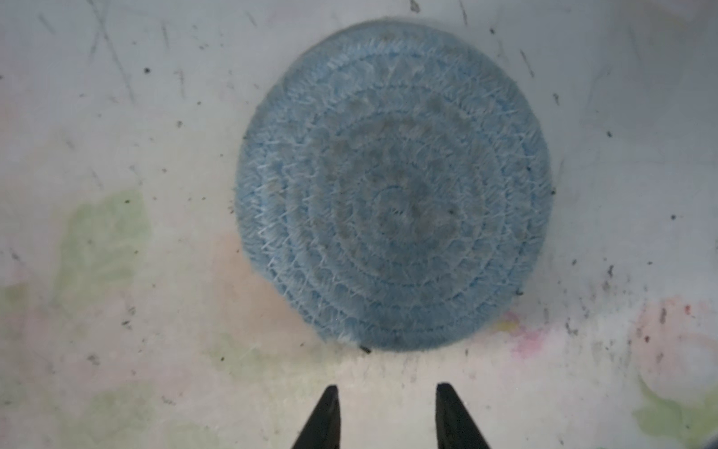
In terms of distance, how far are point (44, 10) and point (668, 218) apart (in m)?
0.230

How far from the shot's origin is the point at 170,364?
5.00 inches

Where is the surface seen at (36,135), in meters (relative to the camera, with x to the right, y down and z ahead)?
(-0.116, -0.030, 0.118)

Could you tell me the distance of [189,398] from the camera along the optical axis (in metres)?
0.128

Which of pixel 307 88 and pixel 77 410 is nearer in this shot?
pixel 307 88

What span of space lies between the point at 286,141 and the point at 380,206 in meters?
0.040

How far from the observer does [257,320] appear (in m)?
0.121

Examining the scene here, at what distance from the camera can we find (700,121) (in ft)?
0.314

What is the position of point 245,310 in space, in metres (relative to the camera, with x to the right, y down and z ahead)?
(-0.043, 0.031, 0.121)

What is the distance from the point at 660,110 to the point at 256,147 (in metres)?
0.142

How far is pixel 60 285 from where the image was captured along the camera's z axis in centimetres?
12.6

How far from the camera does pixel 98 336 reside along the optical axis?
0.419 feet

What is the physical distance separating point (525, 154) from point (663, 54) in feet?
0.182

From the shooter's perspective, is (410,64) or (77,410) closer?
(410,64)

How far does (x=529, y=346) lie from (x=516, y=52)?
3.97 inches

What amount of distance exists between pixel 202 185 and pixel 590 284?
0.485 ft

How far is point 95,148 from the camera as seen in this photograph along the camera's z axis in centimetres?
11.7

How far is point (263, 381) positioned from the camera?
0.125 metres

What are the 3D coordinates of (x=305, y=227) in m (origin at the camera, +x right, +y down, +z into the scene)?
(-0.019, 0.001, 0.114)

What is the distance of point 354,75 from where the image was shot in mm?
105
